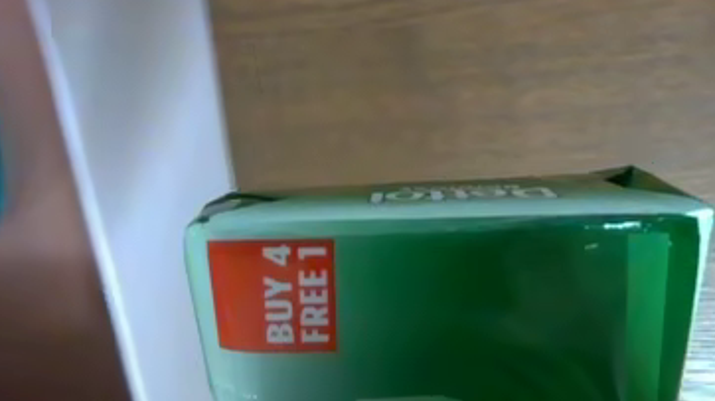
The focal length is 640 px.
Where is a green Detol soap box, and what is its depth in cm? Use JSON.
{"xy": [445, 322], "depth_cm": 6.5}
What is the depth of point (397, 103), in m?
0.242
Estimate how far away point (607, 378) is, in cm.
6.7
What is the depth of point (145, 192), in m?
0.187
